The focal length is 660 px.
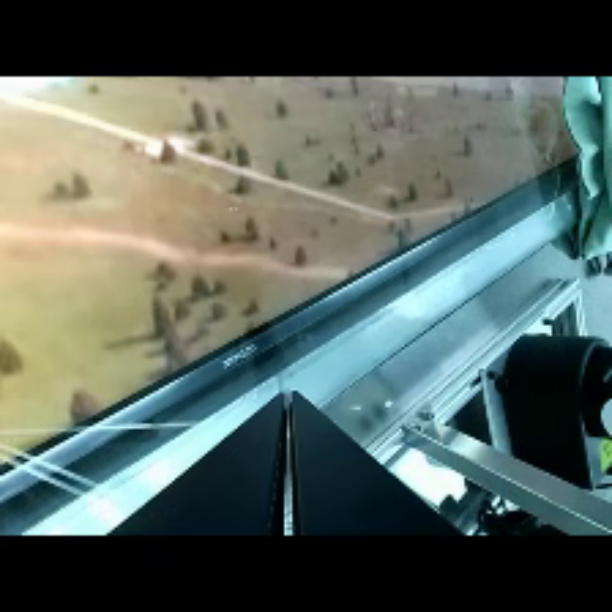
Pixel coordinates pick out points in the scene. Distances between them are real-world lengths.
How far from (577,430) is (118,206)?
44.5cm

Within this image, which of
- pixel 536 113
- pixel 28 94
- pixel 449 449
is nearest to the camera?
pixel 28 94

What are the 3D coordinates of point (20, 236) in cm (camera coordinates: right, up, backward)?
(-12.7, 3.9, -31.6)

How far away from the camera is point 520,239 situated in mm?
684

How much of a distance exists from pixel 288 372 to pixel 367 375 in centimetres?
8.5

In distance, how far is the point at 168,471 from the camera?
380 millimetres

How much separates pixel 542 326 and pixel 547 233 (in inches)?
4.61

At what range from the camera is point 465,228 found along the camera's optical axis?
2.005ft

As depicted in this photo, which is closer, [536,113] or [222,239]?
[222,239]

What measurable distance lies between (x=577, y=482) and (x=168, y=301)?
1.433 feet

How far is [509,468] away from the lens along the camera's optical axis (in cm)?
43.5

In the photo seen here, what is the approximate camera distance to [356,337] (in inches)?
19.44

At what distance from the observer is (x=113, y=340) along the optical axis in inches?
13.97

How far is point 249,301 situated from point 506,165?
37.7 centimetres

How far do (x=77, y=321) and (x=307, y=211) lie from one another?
188 millimetres

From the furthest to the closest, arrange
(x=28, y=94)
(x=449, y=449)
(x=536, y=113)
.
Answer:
(x=536, y=113) > (x=449, y=449) > (x=28, y=94)

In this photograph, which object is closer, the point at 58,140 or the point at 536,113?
the point at 58,140

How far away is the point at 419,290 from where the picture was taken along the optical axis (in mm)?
553

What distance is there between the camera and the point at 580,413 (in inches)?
22.56

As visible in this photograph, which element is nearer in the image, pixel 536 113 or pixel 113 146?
pixel 113 146

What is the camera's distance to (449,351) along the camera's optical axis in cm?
58.5

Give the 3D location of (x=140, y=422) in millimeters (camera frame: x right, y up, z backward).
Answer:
(-81, -59, -366)

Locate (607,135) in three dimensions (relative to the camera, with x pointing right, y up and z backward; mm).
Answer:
(359, 202, -730)
